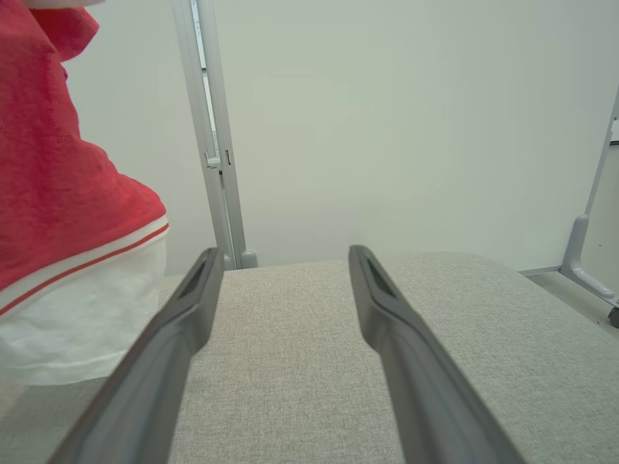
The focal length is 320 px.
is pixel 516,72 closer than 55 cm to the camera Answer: no
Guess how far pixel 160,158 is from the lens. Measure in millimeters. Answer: 623 mm
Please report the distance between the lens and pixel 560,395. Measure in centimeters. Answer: 27.0 cm
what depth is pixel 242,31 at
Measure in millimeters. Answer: 564 mm
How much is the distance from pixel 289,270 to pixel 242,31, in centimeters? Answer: 44.6 cm
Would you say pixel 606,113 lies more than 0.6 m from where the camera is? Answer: yes
